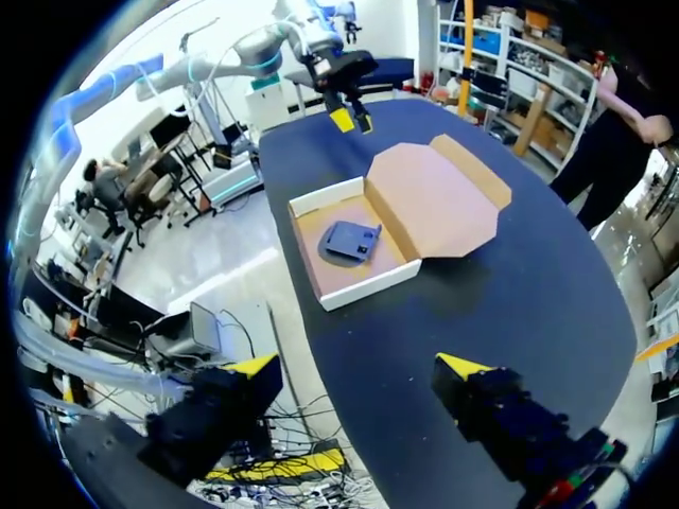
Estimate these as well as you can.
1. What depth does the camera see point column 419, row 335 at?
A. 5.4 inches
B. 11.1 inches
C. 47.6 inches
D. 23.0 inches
B
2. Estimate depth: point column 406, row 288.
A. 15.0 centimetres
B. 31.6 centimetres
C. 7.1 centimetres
B
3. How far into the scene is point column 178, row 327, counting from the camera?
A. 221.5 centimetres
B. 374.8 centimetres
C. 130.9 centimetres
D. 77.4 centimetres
D
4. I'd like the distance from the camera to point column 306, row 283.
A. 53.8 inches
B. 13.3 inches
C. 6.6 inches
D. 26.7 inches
B
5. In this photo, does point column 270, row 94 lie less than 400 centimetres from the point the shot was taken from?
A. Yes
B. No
A
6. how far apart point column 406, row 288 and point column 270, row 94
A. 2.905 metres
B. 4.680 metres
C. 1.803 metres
A
